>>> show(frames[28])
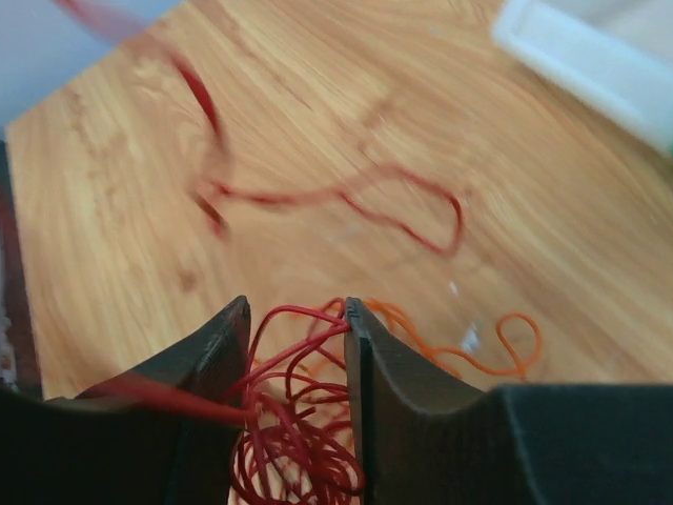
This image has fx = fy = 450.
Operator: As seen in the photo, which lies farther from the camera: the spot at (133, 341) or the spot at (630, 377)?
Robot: The spot at (133, 341)
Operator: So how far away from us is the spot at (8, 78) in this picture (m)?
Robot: 0.488 meters
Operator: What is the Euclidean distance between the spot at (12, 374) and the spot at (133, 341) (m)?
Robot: 0.103 meters
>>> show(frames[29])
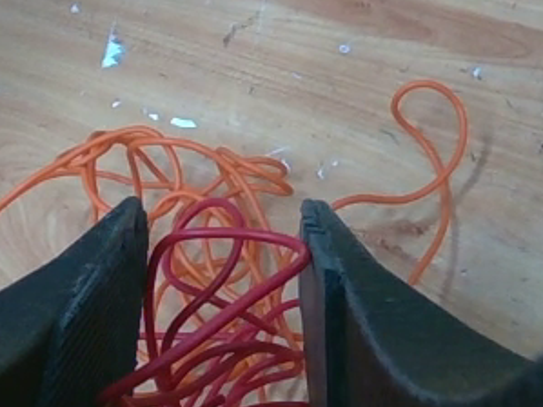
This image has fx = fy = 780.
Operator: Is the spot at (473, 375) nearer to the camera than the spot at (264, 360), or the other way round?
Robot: The spot at (473, 375)
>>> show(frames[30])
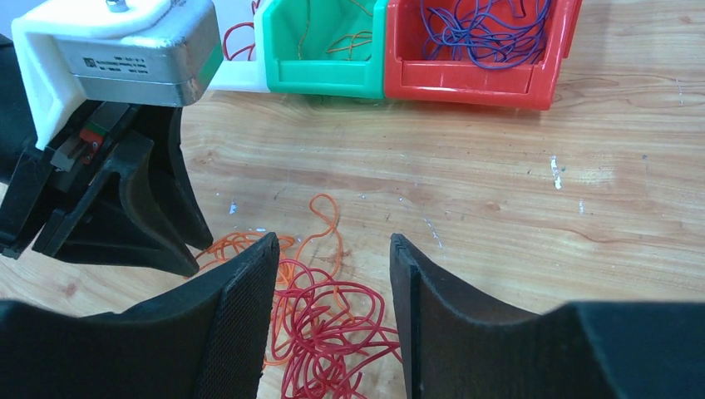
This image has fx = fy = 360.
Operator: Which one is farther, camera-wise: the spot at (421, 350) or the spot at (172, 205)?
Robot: The spot at (172, 205)
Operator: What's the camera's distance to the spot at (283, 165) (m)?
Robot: 0.322 meters
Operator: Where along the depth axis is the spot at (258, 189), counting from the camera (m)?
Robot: 0.316 meters
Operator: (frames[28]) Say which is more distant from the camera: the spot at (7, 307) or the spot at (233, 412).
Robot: The spot at (7, 307)
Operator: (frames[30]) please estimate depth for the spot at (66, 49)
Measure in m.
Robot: 0.116 meters
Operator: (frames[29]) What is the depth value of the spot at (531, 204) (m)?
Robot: 0.197 meters
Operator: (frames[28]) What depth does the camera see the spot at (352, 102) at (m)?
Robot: 0.319 meters
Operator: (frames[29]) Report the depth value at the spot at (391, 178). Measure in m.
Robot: 0.212 meters
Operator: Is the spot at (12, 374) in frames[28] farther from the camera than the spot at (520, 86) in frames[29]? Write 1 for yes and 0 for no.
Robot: 1
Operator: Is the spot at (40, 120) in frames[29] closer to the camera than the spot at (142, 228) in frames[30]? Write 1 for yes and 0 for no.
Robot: 0
